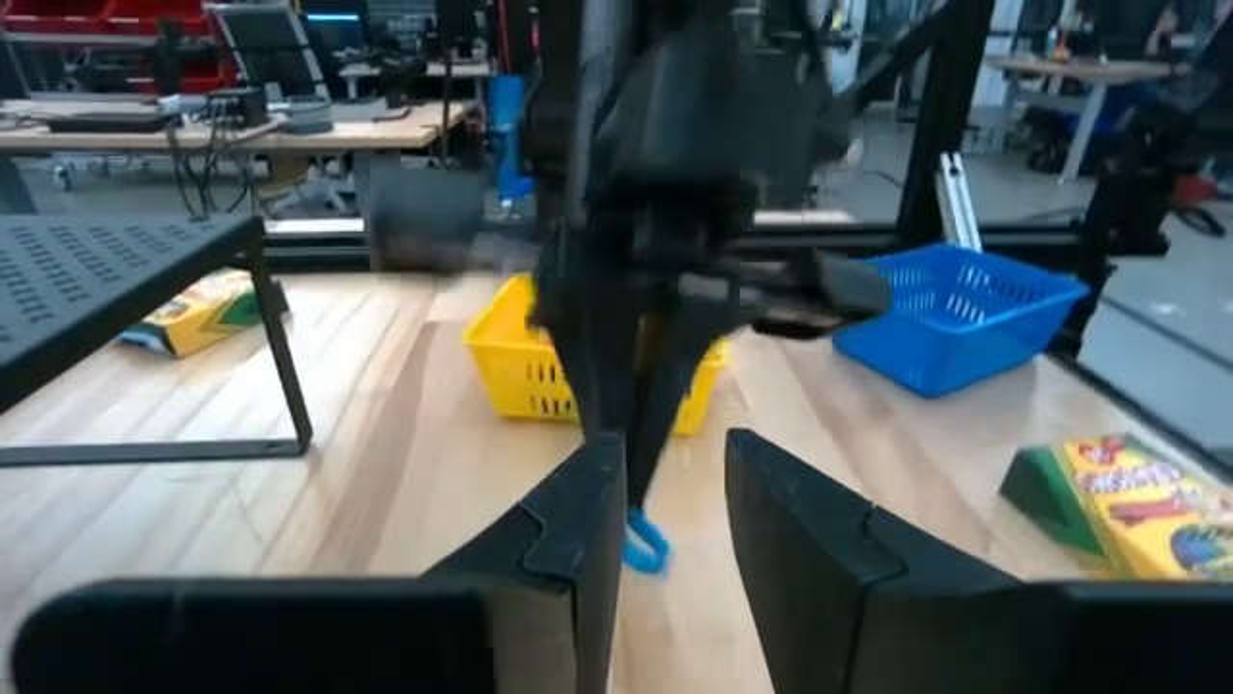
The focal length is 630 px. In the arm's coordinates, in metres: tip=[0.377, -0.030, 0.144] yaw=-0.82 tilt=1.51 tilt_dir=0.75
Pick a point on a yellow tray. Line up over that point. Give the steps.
Yellow tray: at (511, 347)
Spot straight below the gripper: below the image
Offset right in the image ≈ -0.074 m
Offset up in the image ≈ 0.227 m
Image right, in the arm's axes = (cos(yaw), sin(yaw)) = (cos(-0.82), sin(-0.82)) = (0.682, -0.731)
Image up, in the arm's axes = (-sin(yaw), cos(yaw)) = (0.731, 0.682)
Move = offset right × image right + offset up × image up = -0.074 × (0.682, -0.731) + 0.227 × (0.731, 0.682) = (0.115, 0.209) m
Goal = tip + move = (0.377, -0.030) + (0.115, 0.209) = (0.492, 0.179) m
Distance to move = √(0.115² + 0.209²) = 0.239 m
Lined up before the move (within 0.02 m)? 0.239 ≥ 0.02, so no
